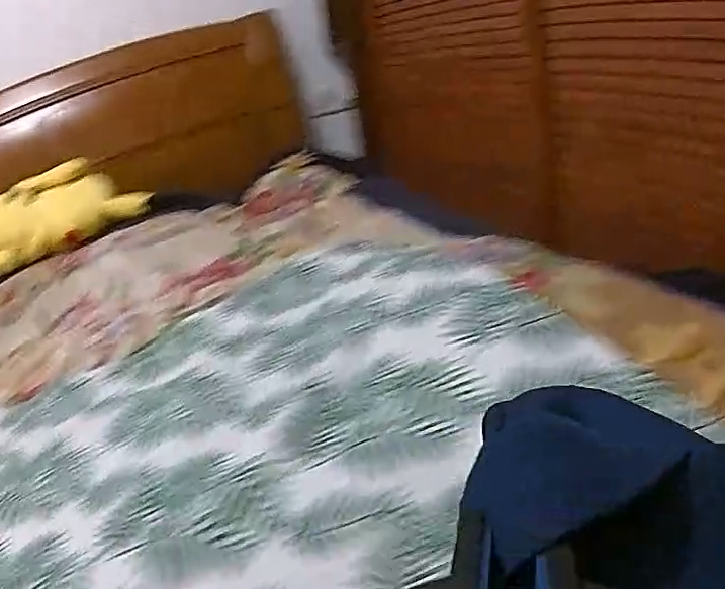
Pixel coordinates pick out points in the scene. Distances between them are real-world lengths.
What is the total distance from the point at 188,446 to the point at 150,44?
1418mm

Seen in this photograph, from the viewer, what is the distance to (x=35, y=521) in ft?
1.93

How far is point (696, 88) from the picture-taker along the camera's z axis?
2.141 ft

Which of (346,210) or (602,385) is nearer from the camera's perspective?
(602,385)

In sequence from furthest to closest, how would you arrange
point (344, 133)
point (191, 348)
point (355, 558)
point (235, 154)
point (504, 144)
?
point (344, 133) → point (235, 154) → point (504, 144) → point (191, 348) → point (355, 558)

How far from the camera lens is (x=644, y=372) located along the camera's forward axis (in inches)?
19.71

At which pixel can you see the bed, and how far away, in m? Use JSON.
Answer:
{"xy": [116, 468], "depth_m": 0.643}

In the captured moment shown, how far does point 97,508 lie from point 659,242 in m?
0.79

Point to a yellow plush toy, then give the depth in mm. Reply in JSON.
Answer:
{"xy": [52, 207], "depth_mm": 1419}

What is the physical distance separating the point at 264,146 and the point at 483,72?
87.0 centimetres

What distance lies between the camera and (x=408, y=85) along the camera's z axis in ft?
4.44

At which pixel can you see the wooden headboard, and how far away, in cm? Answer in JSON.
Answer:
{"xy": [67, 126], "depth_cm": 156.4}

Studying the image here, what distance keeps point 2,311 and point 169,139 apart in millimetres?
668

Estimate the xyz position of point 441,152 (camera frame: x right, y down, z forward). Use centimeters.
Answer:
(15.8, -30.4, 129.5)

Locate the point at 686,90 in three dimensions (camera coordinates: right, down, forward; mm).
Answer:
(383, -267, 668)

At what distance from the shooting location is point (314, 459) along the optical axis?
564mm

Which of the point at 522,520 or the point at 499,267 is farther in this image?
the point at 499,267

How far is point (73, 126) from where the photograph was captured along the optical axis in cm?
157.0

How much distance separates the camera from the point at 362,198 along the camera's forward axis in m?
1.35

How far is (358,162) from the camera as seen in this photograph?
5.053 feet
